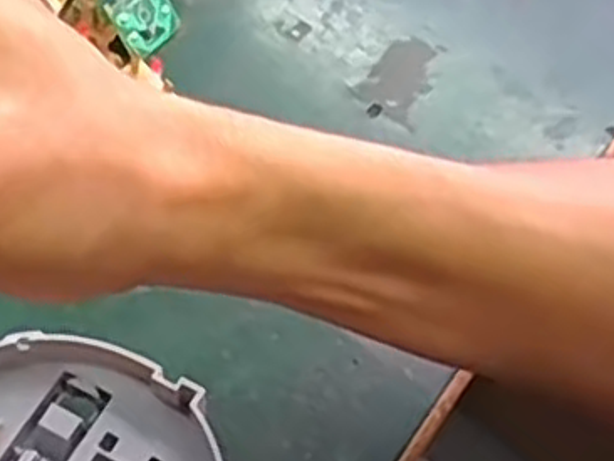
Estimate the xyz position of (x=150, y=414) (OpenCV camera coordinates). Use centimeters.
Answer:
(-4.7, 5.6, 30.2)

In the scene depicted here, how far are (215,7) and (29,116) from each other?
0.914 ft

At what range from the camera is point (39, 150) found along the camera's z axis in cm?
17.0

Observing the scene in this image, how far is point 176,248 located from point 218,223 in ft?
0.03

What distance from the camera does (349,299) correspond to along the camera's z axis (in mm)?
241

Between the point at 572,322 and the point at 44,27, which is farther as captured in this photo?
the point at 572,322

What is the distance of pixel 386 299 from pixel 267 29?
0.22 meters

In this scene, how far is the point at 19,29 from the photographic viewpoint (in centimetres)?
17.5

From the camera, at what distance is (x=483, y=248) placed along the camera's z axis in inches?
9.57

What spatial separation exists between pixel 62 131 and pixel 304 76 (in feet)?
0.87

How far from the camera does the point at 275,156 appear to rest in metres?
0.21

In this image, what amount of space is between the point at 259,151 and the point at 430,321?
0.07 m

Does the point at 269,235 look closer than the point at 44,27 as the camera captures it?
No

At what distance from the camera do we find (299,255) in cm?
22.6

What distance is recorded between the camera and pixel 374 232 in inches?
9.10

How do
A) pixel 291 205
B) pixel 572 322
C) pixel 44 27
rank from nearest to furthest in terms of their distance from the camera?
pixel 44 27 → pixel 291 205 → pixel 572 322

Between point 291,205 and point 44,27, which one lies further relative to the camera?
point 291,205

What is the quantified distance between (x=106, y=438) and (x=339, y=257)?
4.33 inches

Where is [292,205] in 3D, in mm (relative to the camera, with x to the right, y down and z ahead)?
(-3, -5, 216)

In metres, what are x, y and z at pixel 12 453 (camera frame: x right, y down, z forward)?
(-0.087, 0.066, 0.293)

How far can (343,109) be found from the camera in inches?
16.97

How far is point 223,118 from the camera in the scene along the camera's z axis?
0.21 metres

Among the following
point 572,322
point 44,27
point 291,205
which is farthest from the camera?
point 572,322
